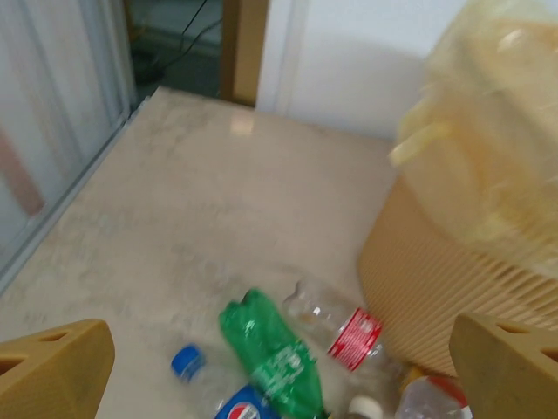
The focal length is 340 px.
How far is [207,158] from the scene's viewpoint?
1.819 feet

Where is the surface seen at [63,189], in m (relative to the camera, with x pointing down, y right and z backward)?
(-0.027, -0.324, -0.513)

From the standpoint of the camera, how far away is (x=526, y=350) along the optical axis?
67 millimetres

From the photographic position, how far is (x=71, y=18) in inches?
18.13

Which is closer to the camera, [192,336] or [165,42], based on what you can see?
[192,336]

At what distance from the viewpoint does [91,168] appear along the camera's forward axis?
53.7 centimetres

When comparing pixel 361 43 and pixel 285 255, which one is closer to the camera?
pixel 285 255

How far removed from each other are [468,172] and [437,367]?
0.221 m

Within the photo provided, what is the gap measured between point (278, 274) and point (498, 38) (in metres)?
0.327

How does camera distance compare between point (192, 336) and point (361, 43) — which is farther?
point (361, 43)

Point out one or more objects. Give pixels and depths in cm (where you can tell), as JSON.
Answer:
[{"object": "crumpled green bottle", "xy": [270, 349], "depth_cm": 33.7}, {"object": "clear red-labelled bottle", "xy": [340, 327]}, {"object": "blue-capped Pepsi bottle", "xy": [242, 409]}]

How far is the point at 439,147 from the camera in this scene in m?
0.243

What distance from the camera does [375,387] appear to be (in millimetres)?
367

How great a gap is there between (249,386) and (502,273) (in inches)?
8.99

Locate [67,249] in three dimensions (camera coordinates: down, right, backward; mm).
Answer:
(51, -256, -414)

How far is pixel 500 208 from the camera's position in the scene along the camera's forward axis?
8.09 inches

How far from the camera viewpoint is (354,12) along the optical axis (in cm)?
53.1

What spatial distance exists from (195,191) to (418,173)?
33.1 centimetres
